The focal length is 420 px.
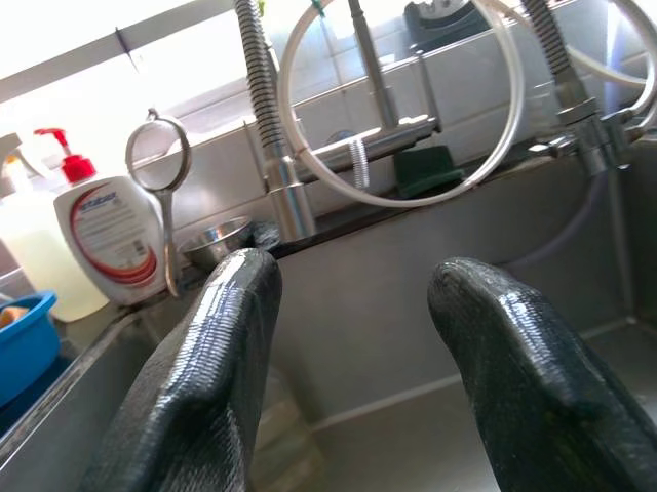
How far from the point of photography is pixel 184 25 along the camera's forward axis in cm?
43.6

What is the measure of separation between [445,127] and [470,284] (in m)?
0.404

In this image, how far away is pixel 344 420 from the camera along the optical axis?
49.0cm

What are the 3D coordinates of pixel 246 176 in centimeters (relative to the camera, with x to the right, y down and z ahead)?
(-9.5, -7.1, 46.1)

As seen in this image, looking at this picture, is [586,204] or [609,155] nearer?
[609,155]

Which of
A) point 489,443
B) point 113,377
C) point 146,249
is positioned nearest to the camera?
point 489,443

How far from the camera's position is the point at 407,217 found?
422 millimetres

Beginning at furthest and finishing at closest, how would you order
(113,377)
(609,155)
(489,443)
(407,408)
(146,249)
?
(407,408), (146,249), (113,377), (609,155), (489,443)

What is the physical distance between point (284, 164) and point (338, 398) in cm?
34.0

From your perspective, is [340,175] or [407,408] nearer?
[340,175]

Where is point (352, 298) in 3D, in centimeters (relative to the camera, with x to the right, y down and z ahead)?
(2.3, 6.4, 44.7)

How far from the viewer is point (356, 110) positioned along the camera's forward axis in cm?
44.5

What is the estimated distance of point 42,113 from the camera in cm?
45.4

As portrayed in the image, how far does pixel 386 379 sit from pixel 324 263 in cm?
16.4

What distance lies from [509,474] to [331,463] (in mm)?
428

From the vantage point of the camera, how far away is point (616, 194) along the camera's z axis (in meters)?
0.416

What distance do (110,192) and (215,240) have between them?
0.115m

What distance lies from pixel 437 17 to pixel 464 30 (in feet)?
0.114

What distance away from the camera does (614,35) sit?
404 mm

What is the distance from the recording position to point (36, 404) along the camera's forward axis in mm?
293

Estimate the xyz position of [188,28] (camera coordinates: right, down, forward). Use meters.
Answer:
(-0.154, -0.227, 0.438)

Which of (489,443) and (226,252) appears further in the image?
(226,252)

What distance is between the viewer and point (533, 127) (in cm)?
43.9
